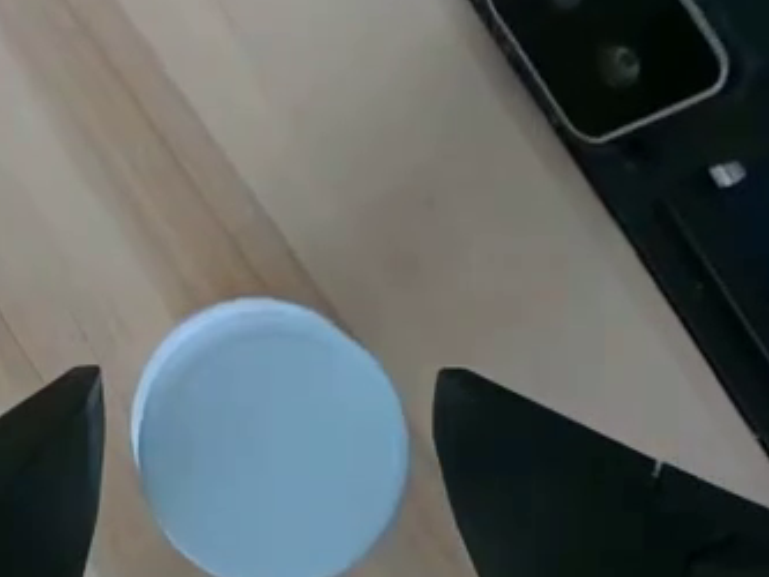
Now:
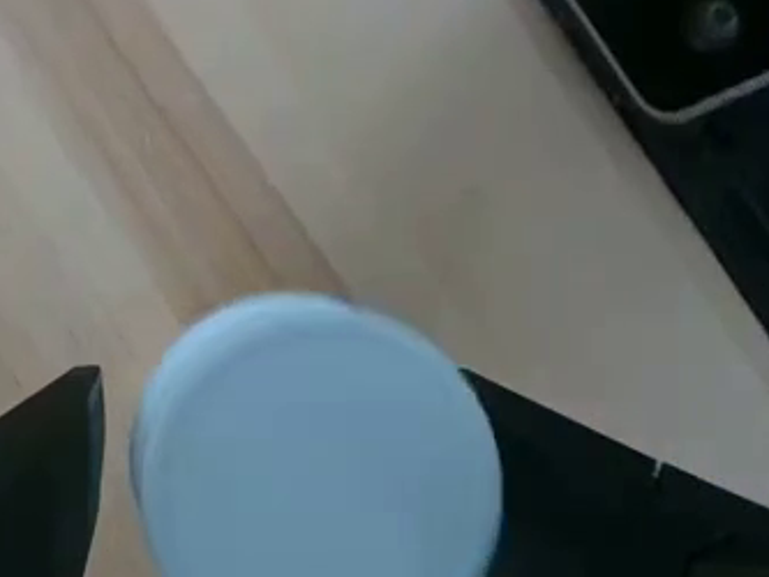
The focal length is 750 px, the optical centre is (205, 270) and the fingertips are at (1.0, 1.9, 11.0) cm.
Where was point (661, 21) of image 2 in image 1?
[581, 61]
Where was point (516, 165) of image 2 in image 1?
[464, 177]
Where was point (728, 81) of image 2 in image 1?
[635, 114]
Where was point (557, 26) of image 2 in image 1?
[502, 54]
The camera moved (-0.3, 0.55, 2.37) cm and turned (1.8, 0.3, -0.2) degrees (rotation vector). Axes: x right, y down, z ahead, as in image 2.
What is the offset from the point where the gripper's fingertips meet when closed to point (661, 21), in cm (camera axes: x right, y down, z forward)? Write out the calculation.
In image 1: (581, 61)
Lens distortion: small
With the camera's turn undone = (581, 61) rotated by (-1.8, -0.3, 0.2) degrees = (574, 88)
Disparity in x = 574 - 661 = -87 px
Pixels from centre = 574 - 205 = 369 px
Depth = (focal length * move right - pixels from centre * move ahead) / disparity = (750 * (-0.3) - 369 * 2.37) / (-87) = (-225 - 874.53) / (-87) = -1099.53 / (-87) = 12.6 cm
Right of the camera = (x - centre x) * depth / focal length = (661 - 205) * 12.6 / 750 = 7.7 cm
Down from the camera = (y - centre y) * depth / focal length = (21 - 270) * 12.6 / 750 = -4.2 cm
From the fingertips = (right, down, depth) - fingertips = (7.7, -4.2, 12.6) - (1.0, 1.9, 11.0) = (6.7, -6.1, 1.6) cm
If I closed now, would that point be between the fingertips? no
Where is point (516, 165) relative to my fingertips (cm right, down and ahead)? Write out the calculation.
In image 1: (464, 177)
Lens distortion: small
With the camera's turn undone = (464, 177) rotated by (-1.8, -0.3, 0.2) degrees = (459, 202)
Disparity in x = 459 - 516 = -57 px
Pixels from centre = 459 - 205 = 254 px
Depth = (focal length * move right - pixels from centre * move ahead) / disparity = (750 * (-0.3) - 254 * 2.37) / (-57) = (-225 - 601.98) / (-57) = -826.98 / (-57) = 14.5 cm
Right of the camera = (x - centre x) * depth / focal length = (516 - 205) * 14.5 / 750 = 6.0 cm
Down from the camera = (y - centre y) * depth / focal length = (165 - 270) * 14.5 / 750 = -2.0 cm
From the fingertips = (right, down, depth) - fingertips = (6.0, -2.0, 14.5) - (1.0, 1.9, 11.0) = (5.0, -3.9, 3.5) cm
If I closed now, would that point be between the fingertips? no
